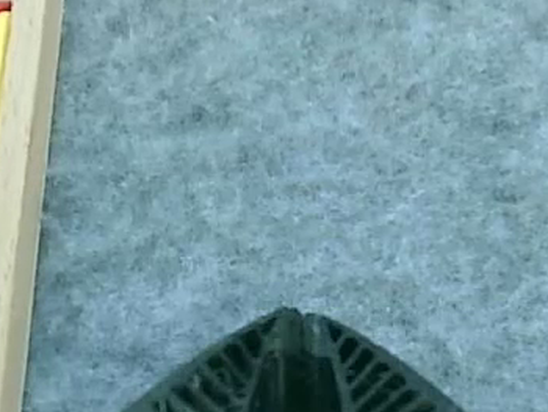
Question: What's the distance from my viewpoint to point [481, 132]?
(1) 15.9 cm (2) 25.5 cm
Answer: (1) 15.9 cm

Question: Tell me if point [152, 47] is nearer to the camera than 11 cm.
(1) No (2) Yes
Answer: (1) No

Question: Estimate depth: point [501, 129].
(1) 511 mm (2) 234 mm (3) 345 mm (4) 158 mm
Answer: (4) 158 mm

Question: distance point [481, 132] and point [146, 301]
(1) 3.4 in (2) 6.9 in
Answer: (1) 3.4 in

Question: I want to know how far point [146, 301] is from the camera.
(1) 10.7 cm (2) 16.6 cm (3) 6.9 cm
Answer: (2) 16.6 cm

